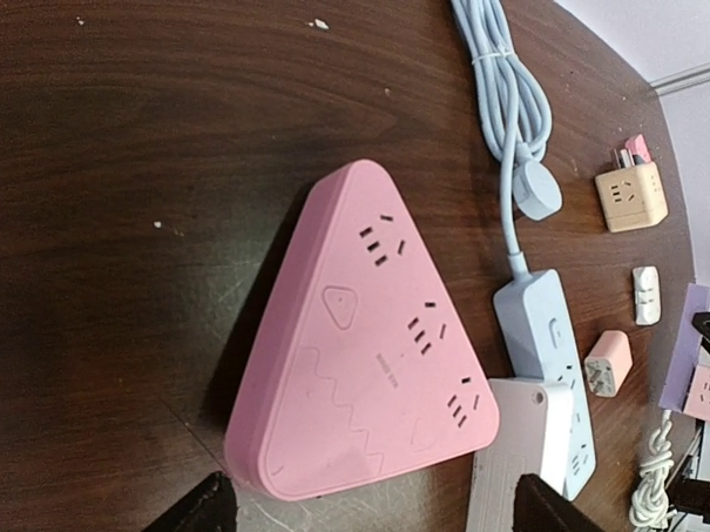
Is the plug at (633,196) sitting left or right of the fingertips? Hmm, right.
In a straight line, how far is the pink socket block at (364,388) from the fingertips? My estimate: 5.0 cm.
need to line the fingers up with the white adapter at (531,445), which way, left or right? Should be right.
In the wrist camera image, does the gripper need to move up or down to point straight at the plug at (633,196)? Direction: up.
